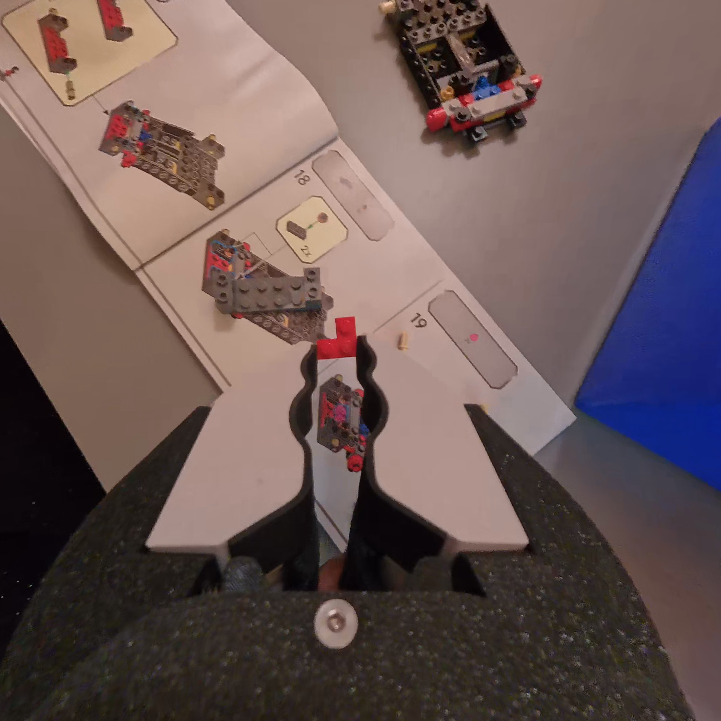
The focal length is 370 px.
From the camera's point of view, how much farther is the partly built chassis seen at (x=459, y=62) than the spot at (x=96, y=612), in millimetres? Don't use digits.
one hundred fifty-five millimetres
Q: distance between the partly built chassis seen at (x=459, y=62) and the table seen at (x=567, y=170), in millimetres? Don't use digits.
eighty-three millimetres
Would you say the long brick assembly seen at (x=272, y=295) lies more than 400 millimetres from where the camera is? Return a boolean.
false
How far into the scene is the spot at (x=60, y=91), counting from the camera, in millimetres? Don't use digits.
one hundred eighty-seven millimetres
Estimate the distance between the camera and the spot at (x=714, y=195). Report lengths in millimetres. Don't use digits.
one hundred seventy-three millimetres
